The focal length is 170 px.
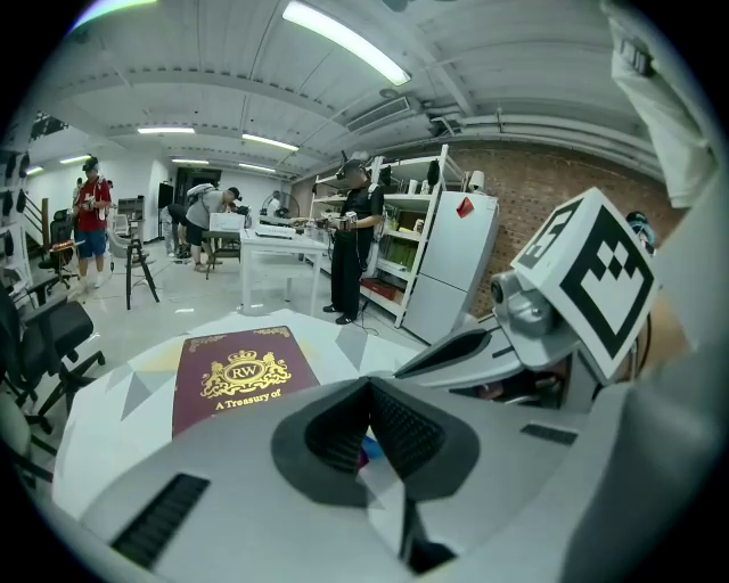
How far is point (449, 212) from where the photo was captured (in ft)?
4.549

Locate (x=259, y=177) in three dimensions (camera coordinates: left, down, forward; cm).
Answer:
(354.8, -390.8, 459.2)

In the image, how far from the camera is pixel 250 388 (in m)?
0.142

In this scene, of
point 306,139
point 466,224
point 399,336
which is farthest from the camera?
point 306,139

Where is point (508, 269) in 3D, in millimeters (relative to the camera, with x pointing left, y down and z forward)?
(-1526, -251, 1501)

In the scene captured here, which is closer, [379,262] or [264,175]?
[379,262]

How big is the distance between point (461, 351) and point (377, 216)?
1.472 metres

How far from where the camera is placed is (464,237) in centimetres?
132.4

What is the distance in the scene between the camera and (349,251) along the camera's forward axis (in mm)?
1546

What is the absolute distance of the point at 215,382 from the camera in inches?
5.19

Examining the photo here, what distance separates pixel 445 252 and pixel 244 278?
63.54 inches

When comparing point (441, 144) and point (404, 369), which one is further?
point (441, 144)

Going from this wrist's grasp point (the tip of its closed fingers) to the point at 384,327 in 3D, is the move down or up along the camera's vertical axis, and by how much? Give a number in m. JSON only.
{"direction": "down", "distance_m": 0.336}

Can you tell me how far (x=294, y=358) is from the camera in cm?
19.8

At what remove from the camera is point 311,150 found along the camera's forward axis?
354.9cm

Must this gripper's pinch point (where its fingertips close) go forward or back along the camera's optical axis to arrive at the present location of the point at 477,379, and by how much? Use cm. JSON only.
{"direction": "back", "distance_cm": 2.7}

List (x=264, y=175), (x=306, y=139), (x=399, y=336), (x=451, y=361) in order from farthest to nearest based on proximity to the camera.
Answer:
(x=264, y=175) → (x=306, y=139) → (x=399, y=336) → (x=451, y=361)

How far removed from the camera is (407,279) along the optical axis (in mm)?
1761

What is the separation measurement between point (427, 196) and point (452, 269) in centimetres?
75.2

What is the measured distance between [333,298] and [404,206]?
1.575 m

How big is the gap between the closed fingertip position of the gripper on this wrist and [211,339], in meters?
0.223

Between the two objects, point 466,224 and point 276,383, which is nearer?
point 276,383

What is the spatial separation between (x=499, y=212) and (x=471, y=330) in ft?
7.091

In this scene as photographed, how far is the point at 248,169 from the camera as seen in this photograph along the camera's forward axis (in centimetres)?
422.5

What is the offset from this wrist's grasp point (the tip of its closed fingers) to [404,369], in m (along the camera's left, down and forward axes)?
(-0.027, 0.013, 0.030)

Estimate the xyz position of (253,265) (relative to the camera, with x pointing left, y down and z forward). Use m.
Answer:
(0.776, -0.189, 1.070)

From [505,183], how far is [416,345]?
6.768 ft
